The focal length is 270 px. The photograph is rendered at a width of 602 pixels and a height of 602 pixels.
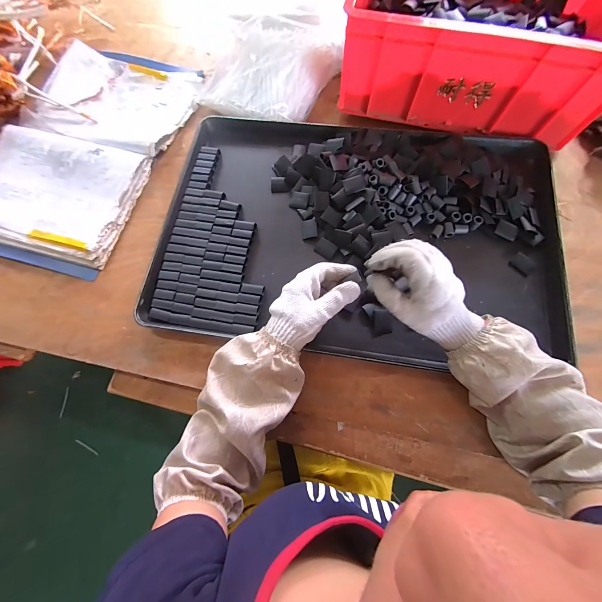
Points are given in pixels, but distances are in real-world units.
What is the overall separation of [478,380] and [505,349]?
45 mm

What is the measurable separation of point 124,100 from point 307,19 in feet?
1.280

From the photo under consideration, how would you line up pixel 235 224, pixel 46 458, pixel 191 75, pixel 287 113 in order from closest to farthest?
1. pixel 235 224
2. pixel 287 113
3. pixel 191 75
4. pixel 46 458

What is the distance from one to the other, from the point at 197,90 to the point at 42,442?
4.672 ft

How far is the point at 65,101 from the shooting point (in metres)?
0.546

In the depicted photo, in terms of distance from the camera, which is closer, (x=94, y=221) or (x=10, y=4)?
(x=94, y=221)

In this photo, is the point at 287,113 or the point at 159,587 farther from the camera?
the point at 287,113

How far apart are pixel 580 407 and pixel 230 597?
359mm

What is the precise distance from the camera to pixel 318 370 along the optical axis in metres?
0.378

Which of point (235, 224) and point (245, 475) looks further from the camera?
point (235, 224)

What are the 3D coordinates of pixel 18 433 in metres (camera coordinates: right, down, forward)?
(-1.161, 0.544, 1.125)

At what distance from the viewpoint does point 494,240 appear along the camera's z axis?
1.368 ft

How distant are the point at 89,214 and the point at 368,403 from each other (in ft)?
1.740

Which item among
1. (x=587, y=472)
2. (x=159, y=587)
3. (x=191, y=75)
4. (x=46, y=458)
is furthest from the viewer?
(x=46, y=458)

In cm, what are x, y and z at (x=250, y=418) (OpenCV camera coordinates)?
(-5.6, 13.1, 30.5)

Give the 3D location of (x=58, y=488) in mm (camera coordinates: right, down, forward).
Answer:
(-954, 738, 1081)

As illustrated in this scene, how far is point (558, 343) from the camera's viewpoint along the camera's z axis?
1.181ft

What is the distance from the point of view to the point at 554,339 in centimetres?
36.5

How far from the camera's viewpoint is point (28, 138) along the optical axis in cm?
51.3

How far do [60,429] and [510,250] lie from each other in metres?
1.583

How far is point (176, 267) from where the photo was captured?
16.64 inches

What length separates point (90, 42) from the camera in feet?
2.033

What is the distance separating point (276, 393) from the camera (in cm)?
32.4
